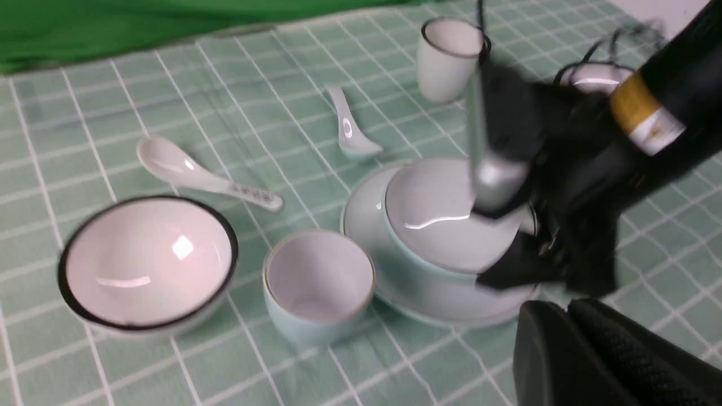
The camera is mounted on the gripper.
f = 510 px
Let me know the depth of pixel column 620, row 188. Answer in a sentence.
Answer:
The image puts pixel column 620, row 188 at a depth of 27.5 centimeters.
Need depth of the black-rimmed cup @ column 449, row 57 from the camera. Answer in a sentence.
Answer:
From the viewpoint of this photo, the black-rimmed cup @ column 449, row 57 is 52.7 centimeters away.
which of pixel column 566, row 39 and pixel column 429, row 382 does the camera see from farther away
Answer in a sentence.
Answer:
Of the two, pixel column 566, row 39 and pixel column 429, row 382, the farther is pixel column 566, row 39.
